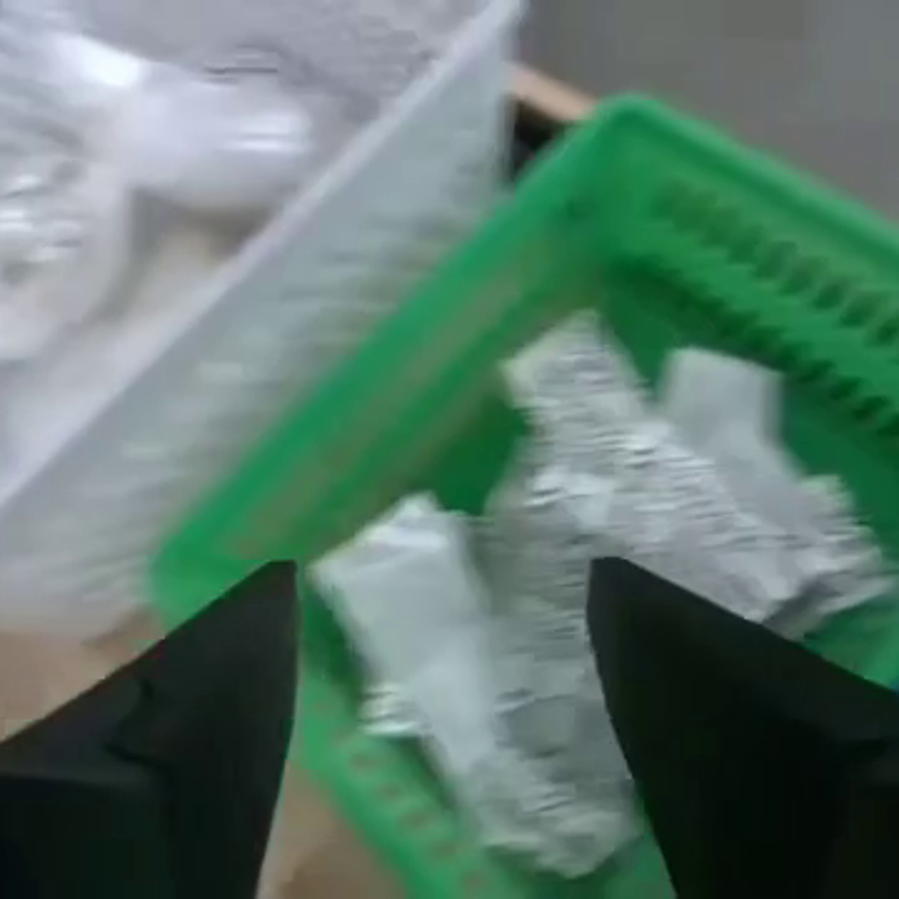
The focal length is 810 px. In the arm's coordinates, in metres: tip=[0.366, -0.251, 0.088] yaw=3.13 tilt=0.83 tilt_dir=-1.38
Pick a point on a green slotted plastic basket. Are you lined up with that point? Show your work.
Green slotted plastic basket: at (865, 325)
Going straight down, the gripper lands at: (505, 681)
Gap right in the image ≈ 0.080 m
Gap up in the image ≈ 0.065 m
Image right, in the arm's axes = (cos(yaw), sin(yaw)) = (cos(3.13), sin(3.13)) = (-1.000, 0.012)
Image up, in the arm's axes = (-sin(yaw), cos(yaw)) = (-0.012, -1.000)
Move = gap right × image right + gap up × image up = 0.080 × (-1.000, 0.012) + 0.065 × (-0.012, -1.000) = (-0.081, -0.064) m
Target = tip + move = (0.366, -0.251) + (-0.081, -0.064) = (0.285, -0.315) m
Distance to move = √((-0.081)² + (-0.064)²) = 0.103 m
Lined up (within 0.02 m)? 0.103 ≥ 0.02, so no
